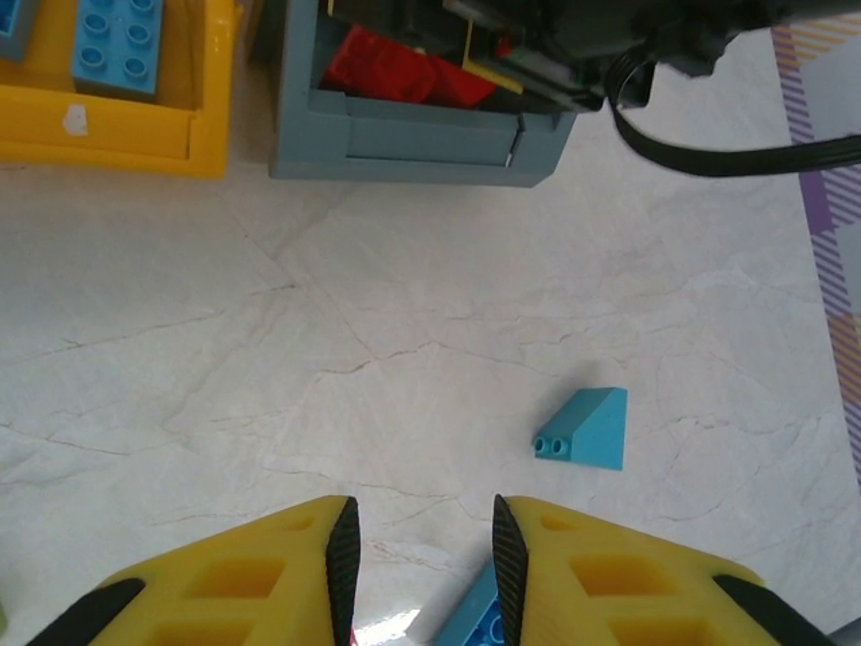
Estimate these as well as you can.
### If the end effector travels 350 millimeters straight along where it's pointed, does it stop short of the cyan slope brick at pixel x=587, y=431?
no

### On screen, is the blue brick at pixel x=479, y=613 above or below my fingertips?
below

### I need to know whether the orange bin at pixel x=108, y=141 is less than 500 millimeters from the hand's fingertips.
yes

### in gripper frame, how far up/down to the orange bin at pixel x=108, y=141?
up 46 millimeters

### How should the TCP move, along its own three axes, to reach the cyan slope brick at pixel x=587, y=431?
right 92 millimeters, then down 111 millimeters, then forward 171 millimeters

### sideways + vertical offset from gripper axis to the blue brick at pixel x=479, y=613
right 28 millimeters, then down 173 millimeters

